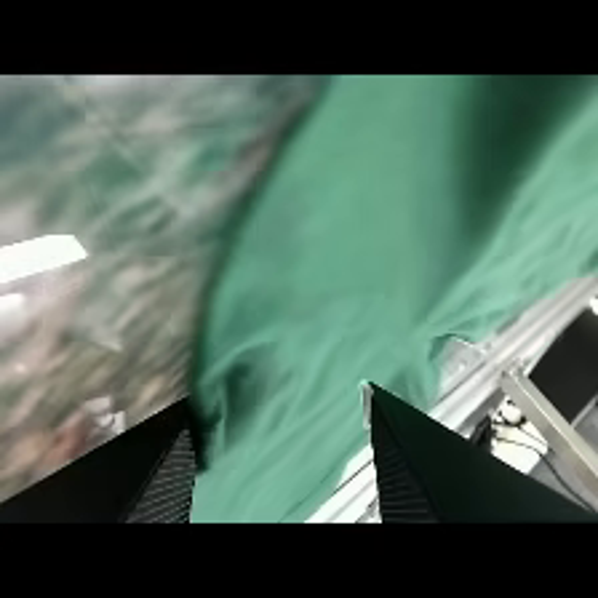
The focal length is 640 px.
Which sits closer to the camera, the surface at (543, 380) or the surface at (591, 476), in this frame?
the surface at (591, 476)
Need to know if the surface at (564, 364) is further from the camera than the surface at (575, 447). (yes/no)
yes
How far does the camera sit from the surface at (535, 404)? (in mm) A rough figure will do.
575 mm
